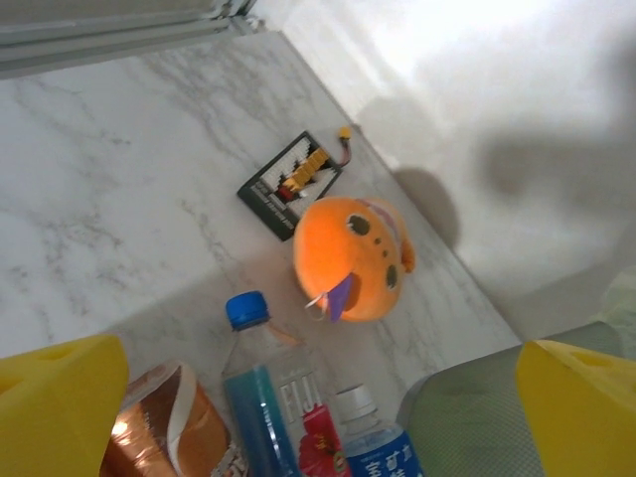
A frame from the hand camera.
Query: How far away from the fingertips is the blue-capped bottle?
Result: 0.179 m
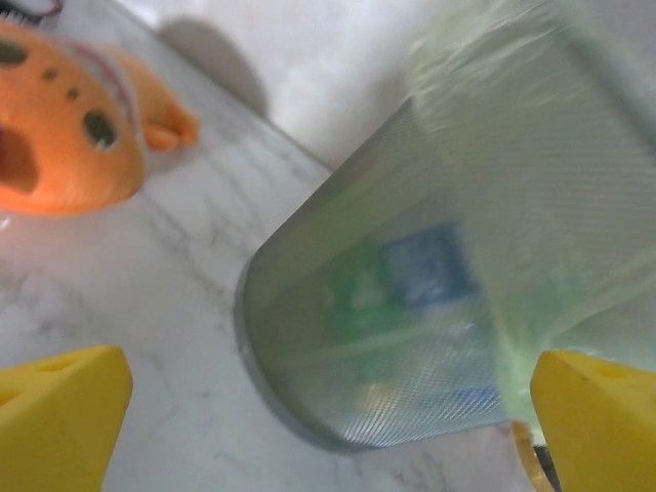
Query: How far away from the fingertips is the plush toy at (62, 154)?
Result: 0.196 m
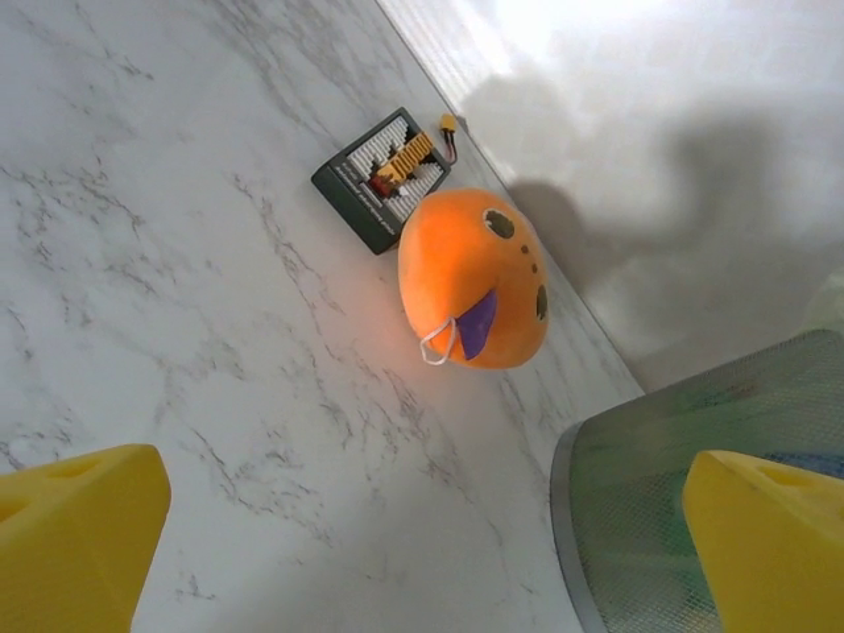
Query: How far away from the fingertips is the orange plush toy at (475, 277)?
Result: 0.197 m
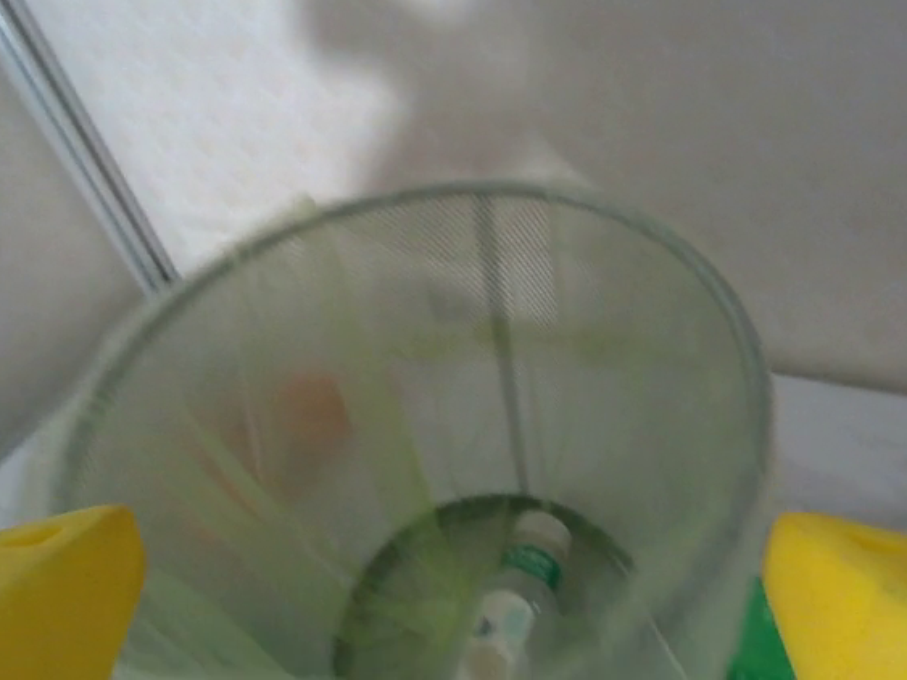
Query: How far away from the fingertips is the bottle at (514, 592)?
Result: 0.354 m
